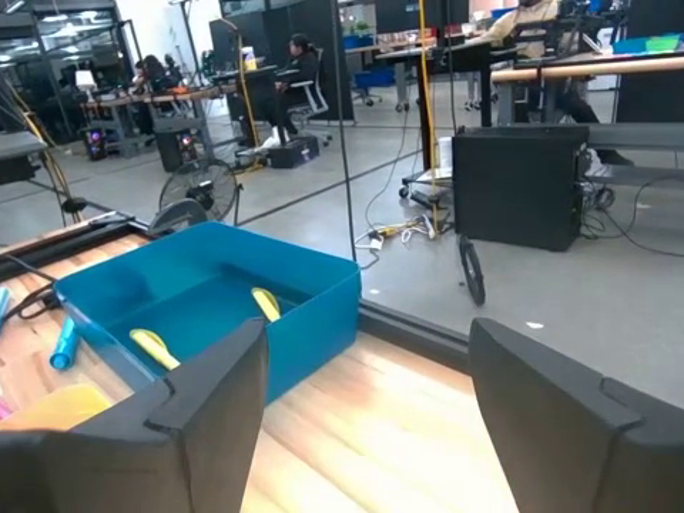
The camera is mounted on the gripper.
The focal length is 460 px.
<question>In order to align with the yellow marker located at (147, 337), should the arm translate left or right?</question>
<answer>Left</answer>
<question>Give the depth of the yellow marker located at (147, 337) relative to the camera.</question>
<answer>430 mm</answer>
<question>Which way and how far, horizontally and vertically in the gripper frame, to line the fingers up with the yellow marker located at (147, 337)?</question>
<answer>179 mm left / 162 mm down</answer>
